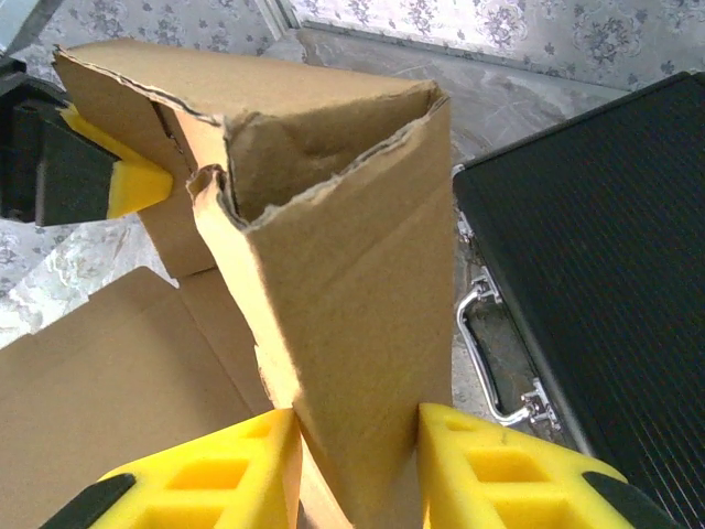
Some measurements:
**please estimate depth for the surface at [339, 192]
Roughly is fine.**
approximately 6 cm

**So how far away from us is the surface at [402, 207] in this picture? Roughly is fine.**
approximately 7 cm

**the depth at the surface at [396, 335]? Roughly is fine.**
approximately 8 cm

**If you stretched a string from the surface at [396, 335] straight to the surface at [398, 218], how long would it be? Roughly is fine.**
approximately 2 cm

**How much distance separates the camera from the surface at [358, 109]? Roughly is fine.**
approximately 7 cm

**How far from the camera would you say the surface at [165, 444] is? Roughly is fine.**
approximately 22 cm

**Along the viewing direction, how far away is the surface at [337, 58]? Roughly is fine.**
approximately 63 cm

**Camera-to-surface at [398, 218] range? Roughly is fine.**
approximately 7 cm

